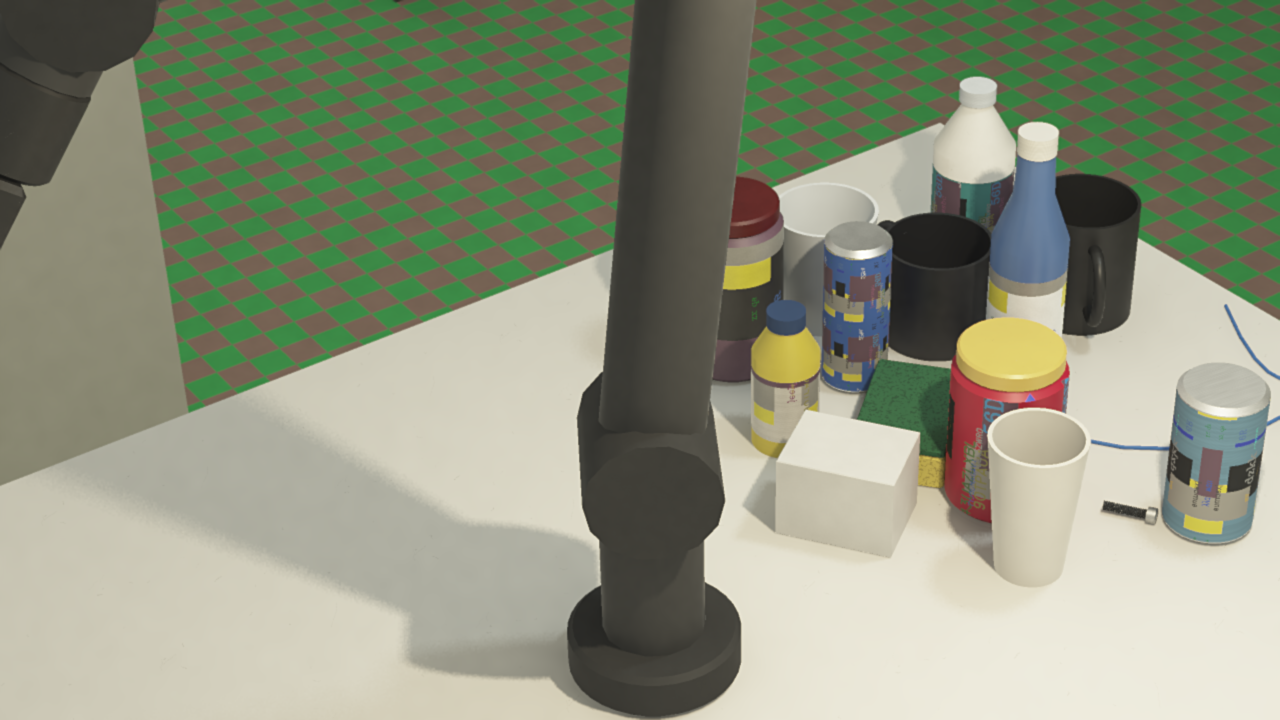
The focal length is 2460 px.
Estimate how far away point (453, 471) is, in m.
1.901
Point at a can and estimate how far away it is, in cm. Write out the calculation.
Pixel: (1215, 452)
Edge pixels: (1205, 543), (1227, 363)
Size in the image = √((1227 - 1205)² + (543 - 363)²) = 181 px
Actual size ≈ 13.4 cm
Distance = focal length · actual size / size in the image = 2460 · 13.4 / 181 = 182.1 cm
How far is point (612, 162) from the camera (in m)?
3.658
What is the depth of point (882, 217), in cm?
219.9
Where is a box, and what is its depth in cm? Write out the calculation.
Pixel: (847, 483)
Edge pixels: (776, 469), (916, 497)
Size in the image = √((916 - 776)² + (497 - 469)²) = 143 px
Actual size ≈ 10.9 cm
Distance = focal length · actual size / size in the image = 2460 · 10.9 / 143 = 187.5 cm
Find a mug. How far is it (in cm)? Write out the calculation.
Pixel: (936, 293)
Edge pixels: (933, 213), (946, 360)
Size in the image = √((946 - 933)² + (360 - 213)²) = 148 px
Actual size ≈ 12.6 cm
Distance = focal length · actual size / size in the image = 2460 · 12.6 / 148 = 209.4 cm
